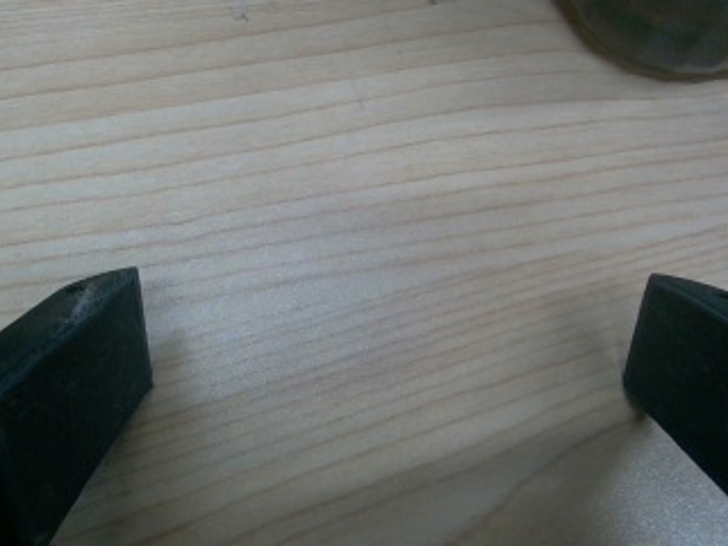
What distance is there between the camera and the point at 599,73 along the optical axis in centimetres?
13.6

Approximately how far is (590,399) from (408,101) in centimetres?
8.3

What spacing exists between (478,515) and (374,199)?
6.9 cm

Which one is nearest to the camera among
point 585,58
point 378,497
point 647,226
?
point 378,497

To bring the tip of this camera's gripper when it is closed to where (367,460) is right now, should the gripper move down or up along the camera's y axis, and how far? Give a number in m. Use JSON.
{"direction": "down", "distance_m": 0.028}

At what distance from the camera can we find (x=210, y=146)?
0.121 metres

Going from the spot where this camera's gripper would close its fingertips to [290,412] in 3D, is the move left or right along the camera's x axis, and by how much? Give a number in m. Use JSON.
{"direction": "left", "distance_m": 0.019}

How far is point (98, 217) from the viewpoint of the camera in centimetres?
11.1

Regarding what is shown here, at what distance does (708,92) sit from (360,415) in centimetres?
12.5

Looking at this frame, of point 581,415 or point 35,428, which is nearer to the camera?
point 35,428

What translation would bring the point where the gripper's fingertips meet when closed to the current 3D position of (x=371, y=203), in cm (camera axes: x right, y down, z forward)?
(-0.3, -2.4, 0.2)

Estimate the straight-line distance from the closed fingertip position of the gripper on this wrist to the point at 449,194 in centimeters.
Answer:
3.1

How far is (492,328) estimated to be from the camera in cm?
10.4

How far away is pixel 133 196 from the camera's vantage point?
114 mm

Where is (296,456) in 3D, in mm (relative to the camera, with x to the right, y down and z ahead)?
(-13, 34, 92)

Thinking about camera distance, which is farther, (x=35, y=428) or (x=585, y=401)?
(x=585, y=401)

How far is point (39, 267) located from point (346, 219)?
0.226ft

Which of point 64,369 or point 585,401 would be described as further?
point 585,401

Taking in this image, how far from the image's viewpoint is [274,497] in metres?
0.089

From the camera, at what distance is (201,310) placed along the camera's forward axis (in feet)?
0.338

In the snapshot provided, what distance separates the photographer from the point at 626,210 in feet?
0.387

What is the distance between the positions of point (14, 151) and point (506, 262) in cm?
12.1

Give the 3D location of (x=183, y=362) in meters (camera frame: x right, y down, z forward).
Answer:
(-0.037, 0.018, 0.098)

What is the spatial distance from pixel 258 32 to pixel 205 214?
0.196 ft

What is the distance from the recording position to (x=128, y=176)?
11.6 centimetres

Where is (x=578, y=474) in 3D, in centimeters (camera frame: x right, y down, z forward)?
(4.0, 3.7, 9.3)

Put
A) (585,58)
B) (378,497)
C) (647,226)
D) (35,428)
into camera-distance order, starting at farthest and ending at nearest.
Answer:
(585,58), (647,226), (378,497), (35,428)
